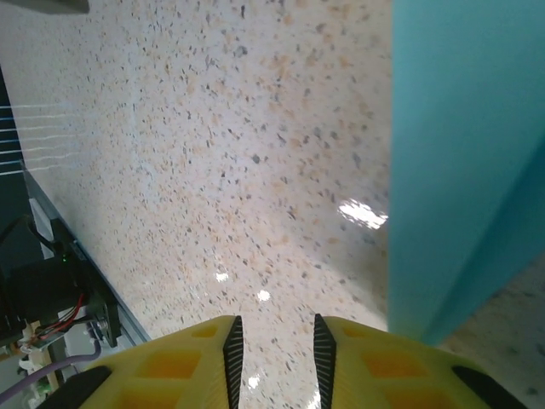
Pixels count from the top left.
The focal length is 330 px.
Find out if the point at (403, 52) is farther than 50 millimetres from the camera Yes.
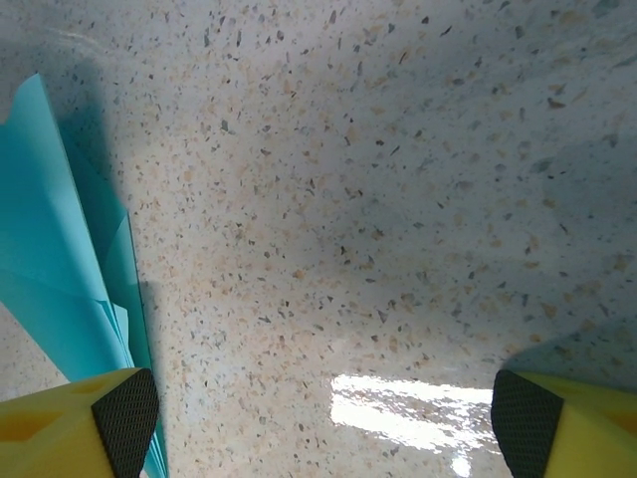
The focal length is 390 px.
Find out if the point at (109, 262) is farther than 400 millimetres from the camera No.
